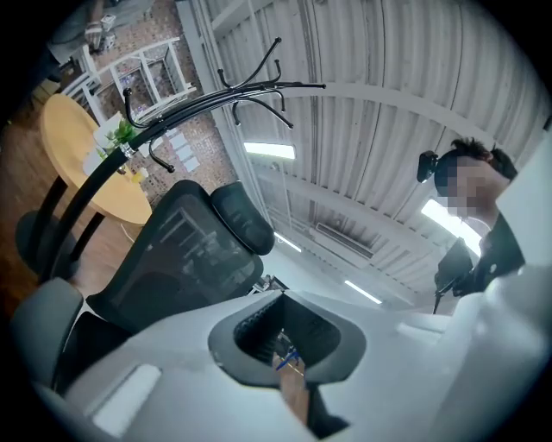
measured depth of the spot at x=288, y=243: 425 cm
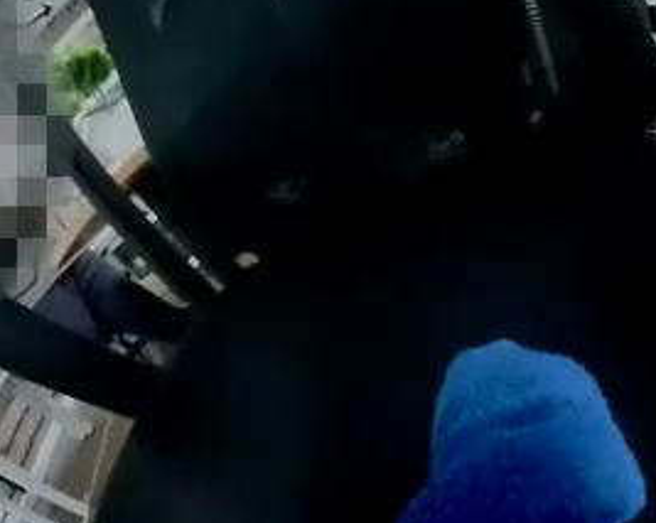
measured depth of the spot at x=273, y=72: 33 cm
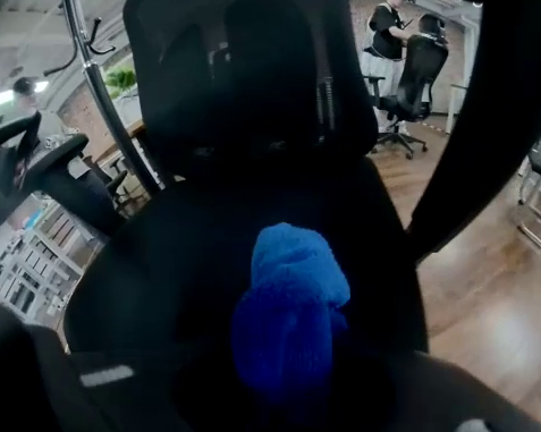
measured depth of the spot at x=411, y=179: 107 cm
